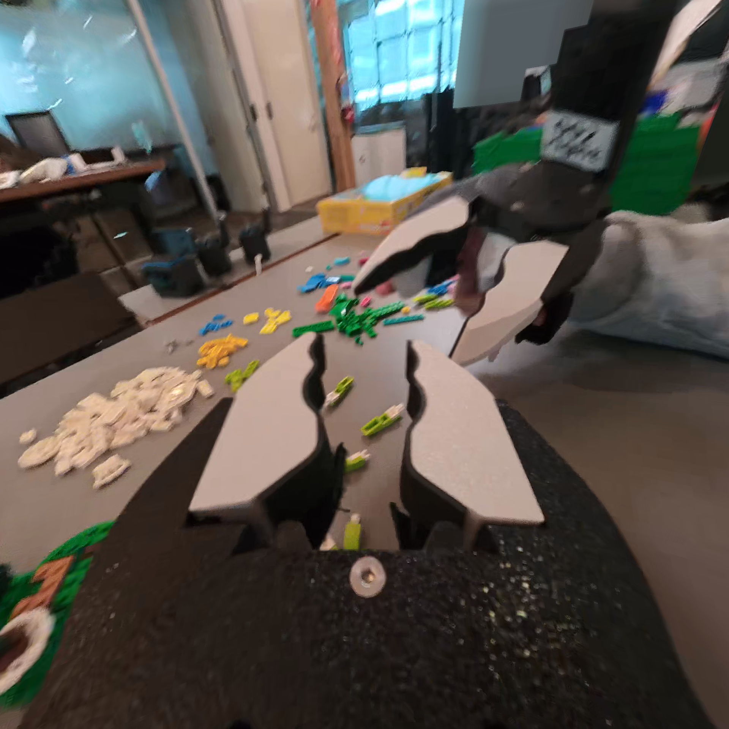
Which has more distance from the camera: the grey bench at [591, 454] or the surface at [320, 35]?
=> The surface at [320, 35], by depth.
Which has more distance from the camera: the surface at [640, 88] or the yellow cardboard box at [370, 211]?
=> The yellow cardboard box at [370, 211], by depth.
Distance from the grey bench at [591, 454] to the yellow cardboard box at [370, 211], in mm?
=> roughly 552 millimetres
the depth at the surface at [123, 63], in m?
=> Around 2.83 metres.
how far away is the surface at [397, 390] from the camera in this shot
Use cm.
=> I'd say 27 centimetres.
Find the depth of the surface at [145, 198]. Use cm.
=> Estimated at 374 centimetres.
